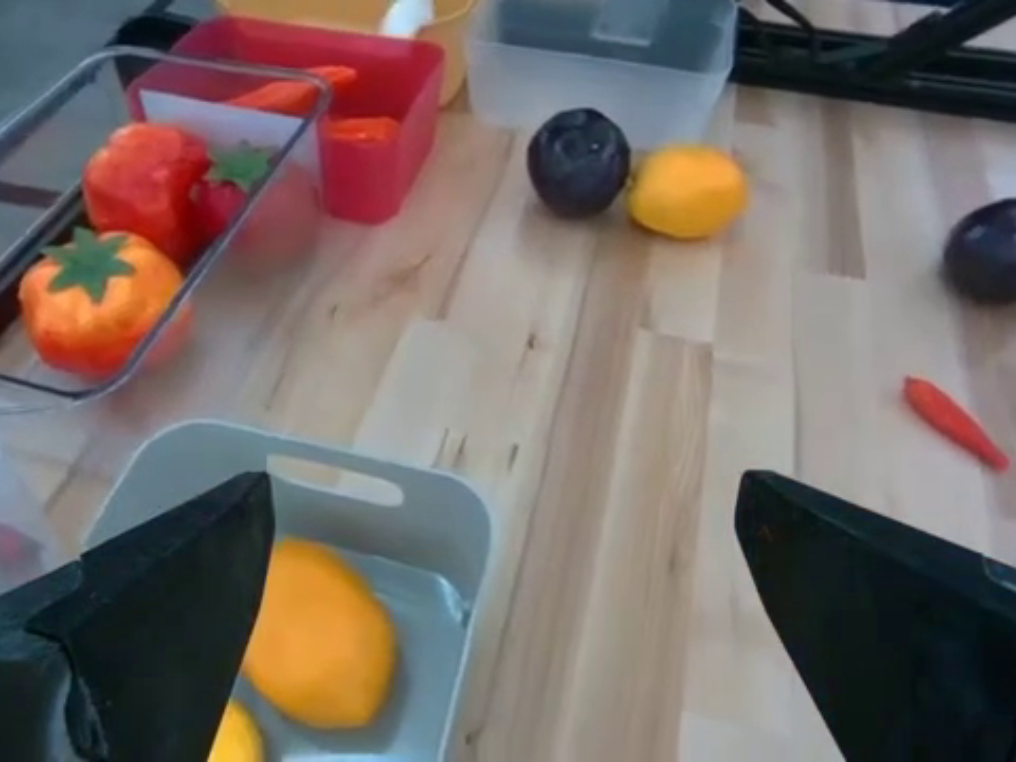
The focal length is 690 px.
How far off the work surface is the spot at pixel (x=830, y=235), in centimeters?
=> ~0.0 centimetres
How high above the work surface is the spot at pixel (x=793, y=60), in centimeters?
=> ~2.0 centimetres
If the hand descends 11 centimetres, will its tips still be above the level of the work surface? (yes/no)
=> yes
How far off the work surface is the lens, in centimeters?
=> ~30.2 centimetres
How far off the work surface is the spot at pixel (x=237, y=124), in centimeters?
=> ~7.3 centimetres
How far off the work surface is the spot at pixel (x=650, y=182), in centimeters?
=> ~3.6 centimetres
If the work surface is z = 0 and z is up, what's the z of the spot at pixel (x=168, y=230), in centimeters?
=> ~4.3 centimetres
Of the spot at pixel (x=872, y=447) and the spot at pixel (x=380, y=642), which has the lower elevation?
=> the spot at pixel (x=872, y=447)
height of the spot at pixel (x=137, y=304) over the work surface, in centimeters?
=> ~5.4 centimetres
